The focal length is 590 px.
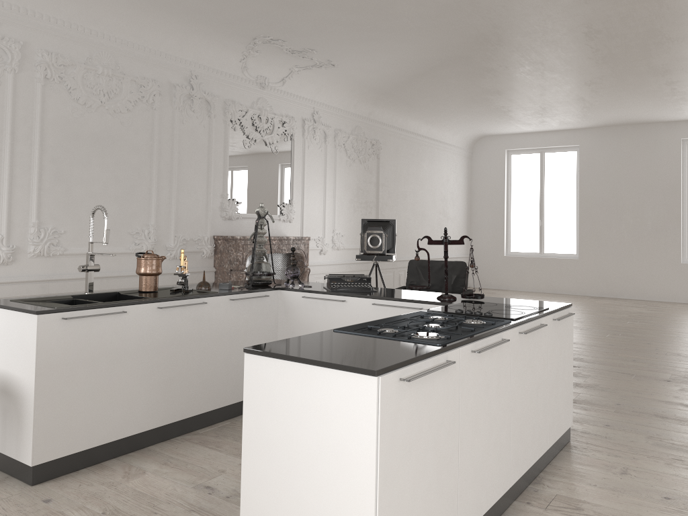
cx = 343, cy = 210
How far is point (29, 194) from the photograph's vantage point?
593cm

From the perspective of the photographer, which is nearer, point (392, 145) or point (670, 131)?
point (392, 145)

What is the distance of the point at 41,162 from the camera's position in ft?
19.8

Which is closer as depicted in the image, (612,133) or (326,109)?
(326,109)

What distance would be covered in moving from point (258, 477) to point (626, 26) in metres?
6.83

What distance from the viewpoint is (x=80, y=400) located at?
323 centimetres

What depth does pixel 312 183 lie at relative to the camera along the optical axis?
31.9 feet

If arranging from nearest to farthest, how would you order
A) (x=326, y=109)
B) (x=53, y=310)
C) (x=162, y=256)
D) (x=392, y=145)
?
(x=53, y=310), (x=162, y=256), (x=326, y=109), (x=392, y=145)

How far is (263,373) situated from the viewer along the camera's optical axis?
2151 mm

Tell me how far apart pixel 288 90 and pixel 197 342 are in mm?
5944

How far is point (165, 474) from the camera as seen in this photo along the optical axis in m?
3.19

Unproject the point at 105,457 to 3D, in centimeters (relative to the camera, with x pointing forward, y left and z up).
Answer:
(335, 135, -139)

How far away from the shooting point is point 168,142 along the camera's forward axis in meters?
7.34

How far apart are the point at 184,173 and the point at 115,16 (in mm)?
1999

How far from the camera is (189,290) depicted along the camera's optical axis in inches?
162

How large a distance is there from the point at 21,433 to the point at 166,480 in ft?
2.56

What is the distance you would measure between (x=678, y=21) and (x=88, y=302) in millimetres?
6850

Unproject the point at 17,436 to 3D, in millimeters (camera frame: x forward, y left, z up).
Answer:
(3094, 1703, -1177)

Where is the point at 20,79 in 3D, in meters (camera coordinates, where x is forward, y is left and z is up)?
(5.85, 3.19, 1.29)

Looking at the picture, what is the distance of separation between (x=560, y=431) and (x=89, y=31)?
19.5 feet

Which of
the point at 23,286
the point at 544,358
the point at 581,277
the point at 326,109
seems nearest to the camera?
the point at 544,358

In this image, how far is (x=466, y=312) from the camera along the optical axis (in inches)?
128

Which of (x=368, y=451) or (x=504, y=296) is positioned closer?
(x=368, y=451)
